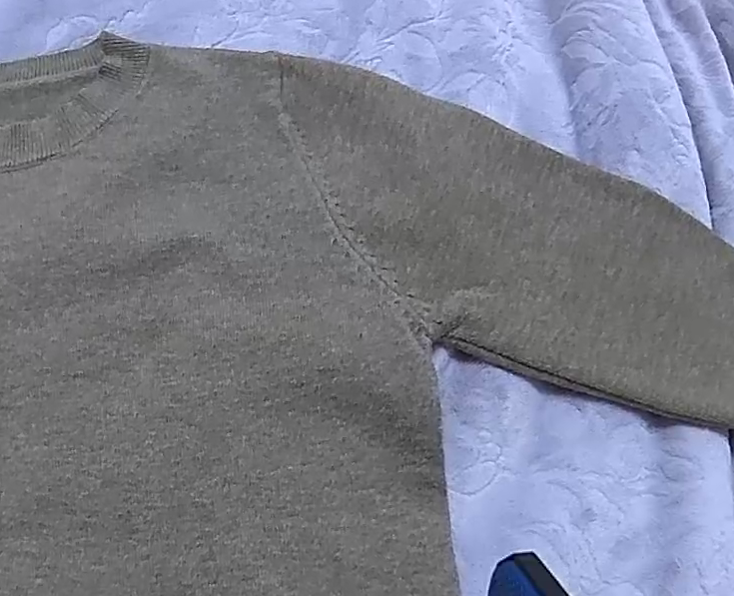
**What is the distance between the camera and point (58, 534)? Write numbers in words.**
Twenty-one centimetres.

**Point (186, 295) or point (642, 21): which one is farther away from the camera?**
Point (642, 21).

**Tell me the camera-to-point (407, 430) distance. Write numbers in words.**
Twenty-six centimetres.

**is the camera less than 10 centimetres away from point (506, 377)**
No.

